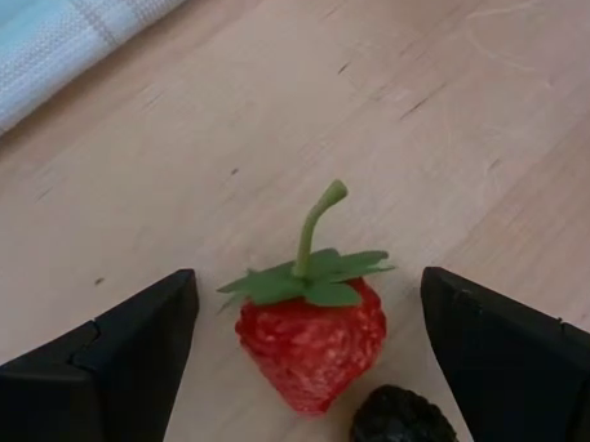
[request] Horizontally in the photo, is the path from the small dark berry located at (404, 420) to the red strawberry located at (310, 345) to the right or to the left? Answer in JSON.
[reply] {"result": "left"}
[request] To get the small dark berry located at (404, 420) onto the red strawberry located at (310, 345), is the required image direction down or up? Answer in JSON.
[reply] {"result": "up"}
